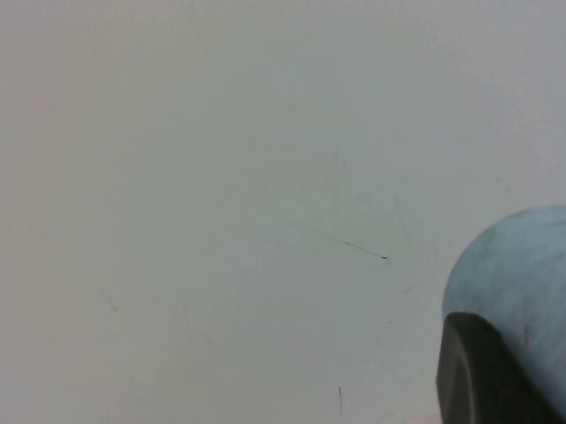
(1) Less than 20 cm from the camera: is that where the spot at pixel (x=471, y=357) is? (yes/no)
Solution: yes
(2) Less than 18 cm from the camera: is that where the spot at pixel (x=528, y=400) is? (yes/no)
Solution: yes
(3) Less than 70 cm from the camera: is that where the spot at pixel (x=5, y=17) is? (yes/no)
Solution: yes
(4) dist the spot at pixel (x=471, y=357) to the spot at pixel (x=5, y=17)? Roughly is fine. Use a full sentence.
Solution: A straight line from the spot at pixel (x=471, y=357) to the spot at pixel (x=5, y=17) would be 0.33 m long.
